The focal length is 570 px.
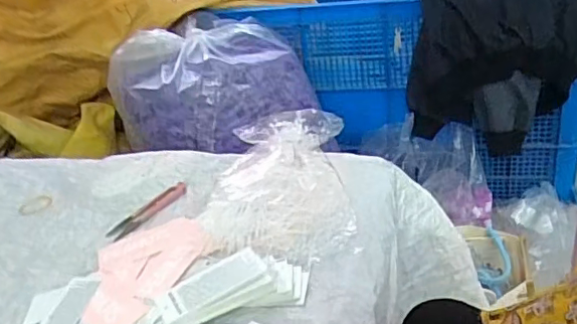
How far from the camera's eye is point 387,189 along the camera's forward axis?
2.058 feet

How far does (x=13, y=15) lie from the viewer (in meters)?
1.305

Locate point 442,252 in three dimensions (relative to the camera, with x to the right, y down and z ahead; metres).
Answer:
(0.199, 0.116, 0.720)

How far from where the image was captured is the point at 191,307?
475mm

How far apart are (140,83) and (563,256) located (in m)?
0.955

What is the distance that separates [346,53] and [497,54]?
33.4cm

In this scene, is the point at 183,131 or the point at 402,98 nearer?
the point at 183,131

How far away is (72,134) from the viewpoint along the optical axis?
4.078 ft

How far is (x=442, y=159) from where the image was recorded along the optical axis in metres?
1.291

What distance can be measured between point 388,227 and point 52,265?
0.346 m

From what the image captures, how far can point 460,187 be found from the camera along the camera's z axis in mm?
1268

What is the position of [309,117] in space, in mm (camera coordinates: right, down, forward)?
(27, -58, 730)

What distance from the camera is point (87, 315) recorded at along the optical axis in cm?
51.3

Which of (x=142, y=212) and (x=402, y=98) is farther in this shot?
(x=402, y=98)

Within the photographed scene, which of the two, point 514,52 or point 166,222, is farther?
point 514,52

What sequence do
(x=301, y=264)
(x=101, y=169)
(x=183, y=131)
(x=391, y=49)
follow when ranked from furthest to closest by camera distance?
(x=391, y=49) → (x=183, y=131) → (x=101, y=169) → (x=301, y=264)

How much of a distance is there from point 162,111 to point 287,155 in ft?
1.841

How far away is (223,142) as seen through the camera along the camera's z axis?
1125mm

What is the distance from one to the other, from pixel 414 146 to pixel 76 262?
2.912 ft

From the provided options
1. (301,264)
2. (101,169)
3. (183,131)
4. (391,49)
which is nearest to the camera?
(301,264)

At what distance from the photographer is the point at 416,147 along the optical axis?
1306 mm

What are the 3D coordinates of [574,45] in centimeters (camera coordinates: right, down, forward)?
(59.8, -24.3, 115.1)

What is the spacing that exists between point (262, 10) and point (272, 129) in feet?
1.913
